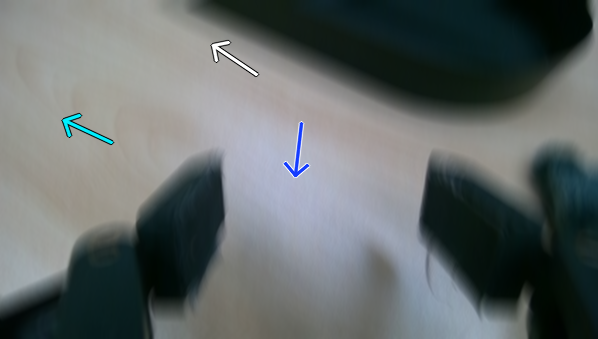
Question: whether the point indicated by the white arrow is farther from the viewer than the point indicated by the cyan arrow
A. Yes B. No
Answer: A. Yes

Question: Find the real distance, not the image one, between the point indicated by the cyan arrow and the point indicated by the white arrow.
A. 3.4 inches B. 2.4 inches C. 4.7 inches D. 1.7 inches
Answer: A. 3.4 inches

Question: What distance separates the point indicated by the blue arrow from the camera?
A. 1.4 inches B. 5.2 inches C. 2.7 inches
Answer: B. 5.2 inches

